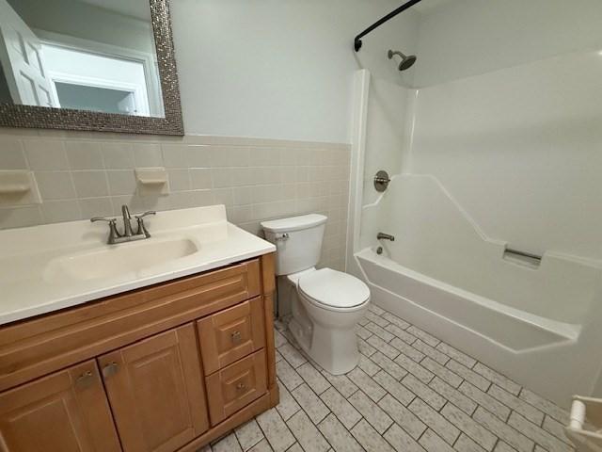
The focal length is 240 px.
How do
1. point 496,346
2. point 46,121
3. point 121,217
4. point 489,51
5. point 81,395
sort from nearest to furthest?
point 81,395, point 46,121, point 121,217, point 496,346, point 489,51

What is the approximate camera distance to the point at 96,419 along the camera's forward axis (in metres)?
0.66

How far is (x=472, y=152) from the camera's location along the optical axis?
5.88 feet

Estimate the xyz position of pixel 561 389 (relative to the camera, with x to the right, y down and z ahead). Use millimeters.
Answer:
(1189, 746, 1095)

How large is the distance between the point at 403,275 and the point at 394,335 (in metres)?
0.39

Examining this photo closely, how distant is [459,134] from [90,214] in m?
2.33

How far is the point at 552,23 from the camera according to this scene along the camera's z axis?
140 centimetres

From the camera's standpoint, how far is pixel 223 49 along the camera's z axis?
112 cm

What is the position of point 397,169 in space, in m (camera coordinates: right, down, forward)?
(0.86, -0.51, 2.14)

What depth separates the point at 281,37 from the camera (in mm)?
1282

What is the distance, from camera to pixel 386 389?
3.92 ft

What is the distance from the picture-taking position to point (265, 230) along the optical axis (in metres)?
1.34

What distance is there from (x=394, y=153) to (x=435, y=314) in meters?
1.31

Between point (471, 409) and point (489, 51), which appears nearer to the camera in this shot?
point (471, 409)

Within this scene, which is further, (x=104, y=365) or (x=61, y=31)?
(x=61, y=31)

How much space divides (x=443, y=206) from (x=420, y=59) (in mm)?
1252

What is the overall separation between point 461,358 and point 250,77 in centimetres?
193

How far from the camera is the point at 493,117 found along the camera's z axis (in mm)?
1667

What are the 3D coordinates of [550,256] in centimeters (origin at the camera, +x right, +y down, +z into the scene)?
(152, 19, 146)

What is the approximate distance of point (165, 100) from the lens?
3.30 feet

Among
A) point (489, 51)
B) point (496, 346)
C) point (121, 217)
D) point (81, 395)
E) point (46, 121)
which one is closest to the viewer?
point (81, 395)

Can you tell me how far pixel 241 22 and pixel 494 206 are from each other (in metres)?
1.97

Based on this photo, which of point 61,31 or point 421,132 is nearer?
point 61,31
